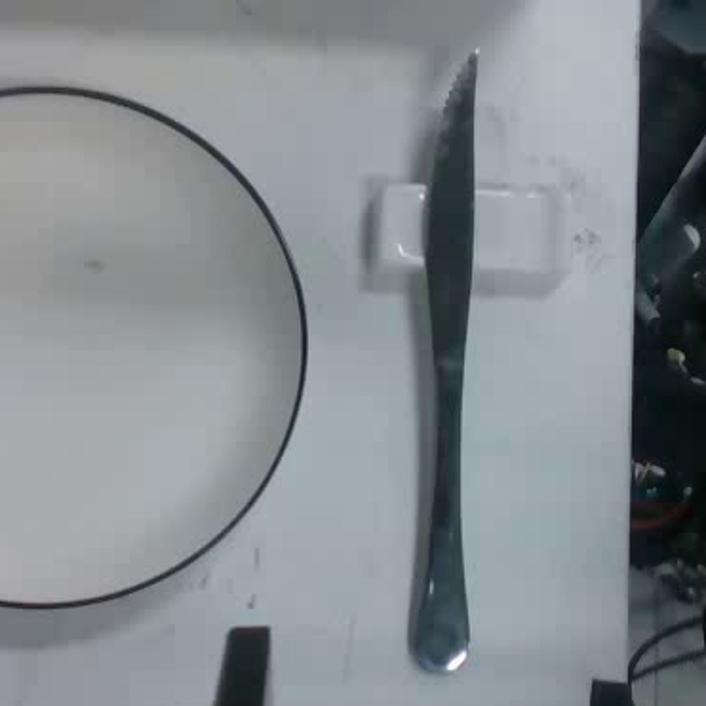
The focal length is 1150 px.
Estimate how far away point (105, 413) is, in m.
0.42
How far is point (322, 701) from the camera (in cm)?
42.5
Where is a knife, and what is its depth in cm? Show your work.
Pixel: (438, 619)
Opposite edges: (439, 670), (446, 102)
Apparent size = sqrt((446 - 439)**2 + (670 - 102)**2) = 568 px
Actual size ~ 21.3 cm
Distance from the camera = focal length * actual size / apparent size = 1150 * 21.3 / 568 = 43.1 cm
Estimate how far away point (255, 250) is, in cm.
42.6
